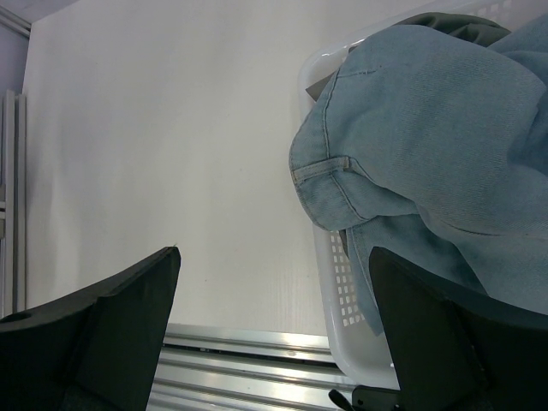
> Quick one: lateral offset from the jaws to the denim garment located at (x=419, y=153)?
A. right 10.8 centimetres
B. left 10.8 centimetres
A. right 10.8 centimetres
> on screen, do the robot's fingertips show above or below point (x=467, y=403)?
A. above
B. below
A. above
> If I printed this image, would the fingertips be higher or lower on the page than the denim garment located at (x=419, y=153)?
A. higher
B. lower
B. lower
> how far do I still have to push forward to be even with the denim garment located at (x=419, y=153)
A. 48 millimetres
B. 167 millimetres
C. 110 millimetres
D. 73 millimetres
C. 110 millimetres
